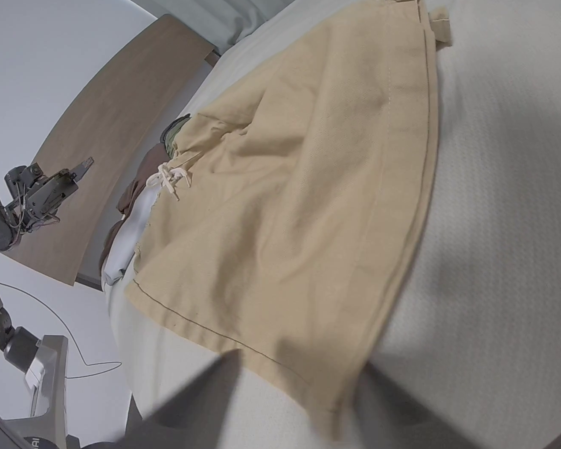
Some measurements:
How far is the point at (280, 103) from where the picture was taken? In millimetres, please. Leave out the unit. 159
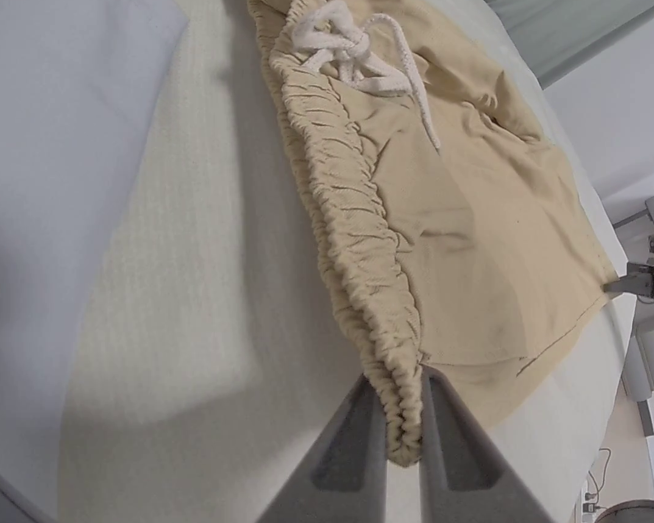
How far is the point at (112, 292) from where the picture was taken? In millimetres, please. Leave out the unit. 79
